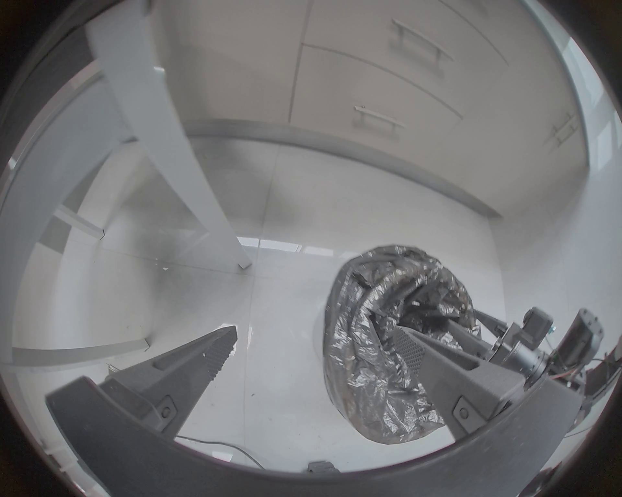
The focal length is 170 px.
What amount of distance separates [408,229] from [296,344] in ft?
1.647

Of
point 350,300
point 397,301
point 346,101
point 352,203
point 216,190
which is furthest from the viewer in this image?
point 352,203

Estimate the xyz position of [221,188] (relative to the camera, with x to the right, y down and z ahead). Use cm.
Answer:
(-25.7, -17.1, 43.3)

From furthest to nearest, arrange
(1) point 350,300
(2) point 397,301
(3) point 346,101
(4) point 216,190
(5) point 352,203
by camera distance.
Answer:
(5) point 352,203 > (4) point 216,190 > (3) point 346,101 > (2) point 397,301 > (1) point 350,300

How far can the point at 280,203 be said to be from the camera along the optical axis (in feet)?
1.497

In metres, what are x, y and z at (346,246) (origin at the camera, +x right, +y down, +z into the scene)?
(0.097, -0.005, 0.456)

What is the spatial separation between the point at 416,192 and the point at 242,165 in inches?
26.38

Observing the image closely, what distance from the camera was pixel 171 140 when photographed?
7.1 centimetres

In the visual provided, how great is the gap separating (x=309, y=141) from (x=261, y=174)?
21.7 centimetres

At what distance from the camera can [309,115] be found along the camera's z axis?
0.386m

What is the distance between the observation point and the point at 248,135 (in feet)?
1.661

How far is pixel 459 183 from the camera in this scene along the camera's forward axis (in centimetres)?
52.6

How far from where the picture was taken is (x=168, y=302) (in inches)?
12.10

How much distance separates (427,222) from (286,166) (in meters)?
0.561

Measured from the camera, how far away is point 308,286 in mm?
398

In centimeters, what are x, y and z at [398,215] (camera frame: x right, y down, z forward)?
(30.8, -11.5, 54.2)

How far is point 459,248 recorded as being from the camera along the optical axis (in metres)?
0.581

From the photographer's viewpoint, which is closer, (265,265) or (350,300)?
(350,300)

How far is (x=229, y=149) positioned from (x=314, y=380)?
718 millimetres

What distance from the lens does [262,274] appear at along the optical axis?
0.382 meters

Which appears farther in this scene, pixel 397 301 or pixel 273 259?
pixel 273 259

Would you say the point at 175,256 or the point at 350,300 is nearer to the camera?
the point at 350,300

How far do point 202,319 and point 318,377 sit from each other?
295mm
